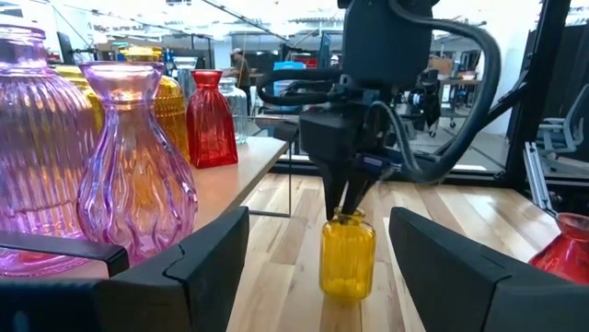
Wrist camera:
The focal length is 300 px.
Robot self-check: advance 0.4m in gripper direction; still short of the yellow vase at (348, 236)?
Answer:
no
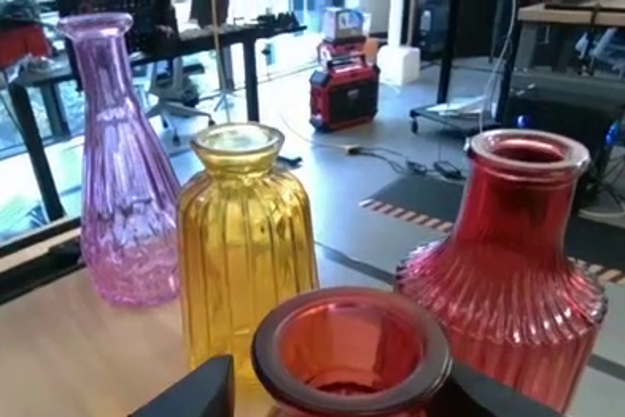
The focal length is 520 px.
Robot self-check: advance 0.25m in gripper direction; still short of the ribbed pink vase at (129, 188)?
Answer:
no
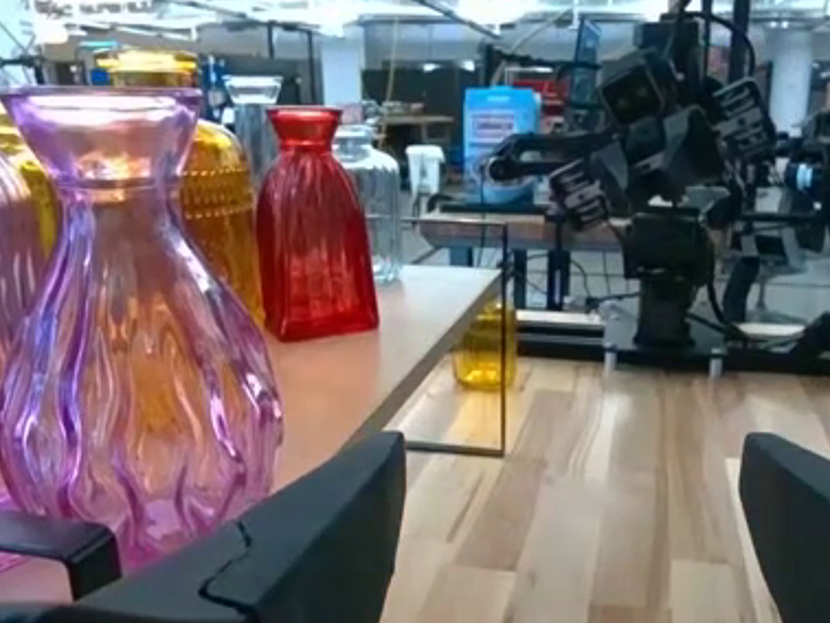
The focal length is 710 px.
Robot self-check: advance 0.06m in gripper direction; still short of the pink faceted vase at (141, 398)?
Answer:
no
